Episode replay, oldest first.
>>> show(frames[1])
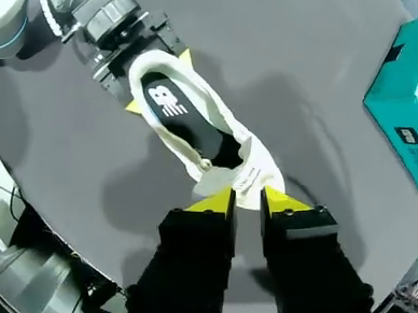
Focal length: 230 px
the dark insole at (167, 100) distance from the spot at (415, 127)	17.3 in.
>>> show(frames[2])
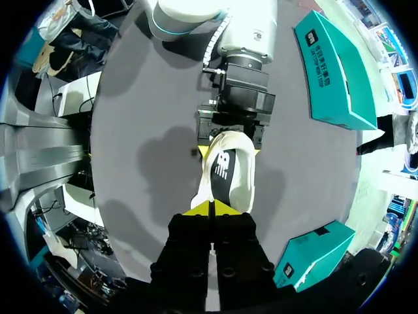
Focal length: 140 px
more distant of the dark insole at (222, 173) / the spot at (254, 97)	The dark insole at (222, 173).
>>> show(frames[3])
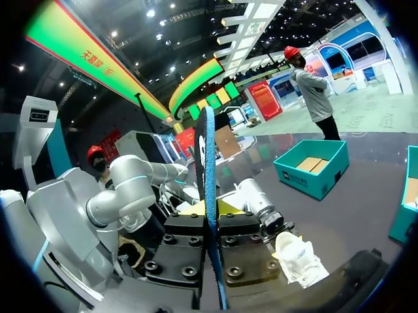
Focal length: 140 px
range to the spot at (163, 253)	2.2 in.
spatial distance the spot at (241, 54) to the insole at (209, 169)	352.7 in.
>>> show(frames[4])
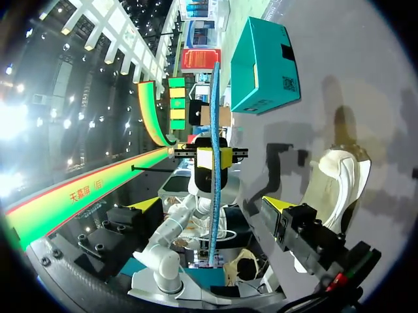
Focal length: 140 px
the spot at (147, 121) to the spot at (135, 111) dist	35.6 in.
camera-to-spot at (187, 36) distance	228.2 in.
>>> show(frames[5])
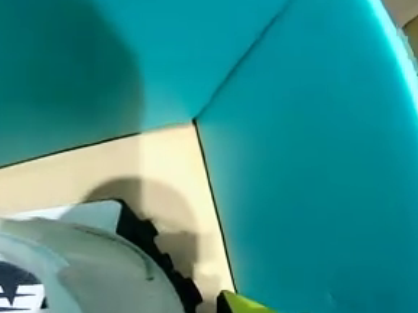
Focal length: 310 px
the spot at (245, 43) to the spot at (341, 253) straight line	3.1 in.
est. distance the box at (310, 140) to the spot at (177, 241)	4.1 in.
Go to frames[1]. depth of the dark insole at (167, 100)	12.2 in.
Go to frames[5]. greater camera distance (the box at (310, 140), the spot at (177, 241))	The spot at (177, 241).
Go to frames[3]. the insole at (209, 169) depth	3.8 in.
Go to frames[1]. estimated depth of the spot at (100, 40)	7.8 in.
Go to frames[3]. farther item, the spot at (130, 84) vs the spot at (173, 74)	The spot at (173, 74).
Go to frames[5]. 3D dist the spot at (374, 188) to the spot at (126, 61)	3.3 in.
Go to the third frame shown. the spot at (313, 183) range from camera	18.1 in.
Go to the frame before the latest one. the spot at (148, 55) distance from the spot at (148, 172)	275.4 in.
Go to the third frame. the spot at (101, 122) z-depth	217.6 in.
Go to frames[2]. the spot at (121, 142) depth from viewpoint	11.0 in.
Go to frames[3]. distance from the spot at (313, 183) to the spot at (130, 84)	274.4 in.
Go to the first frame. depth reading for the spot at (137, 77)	9.6 in.
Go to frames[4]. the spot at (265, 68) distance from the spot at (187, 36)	333.6 in.
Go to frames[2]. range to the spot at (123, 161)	11.2 in.
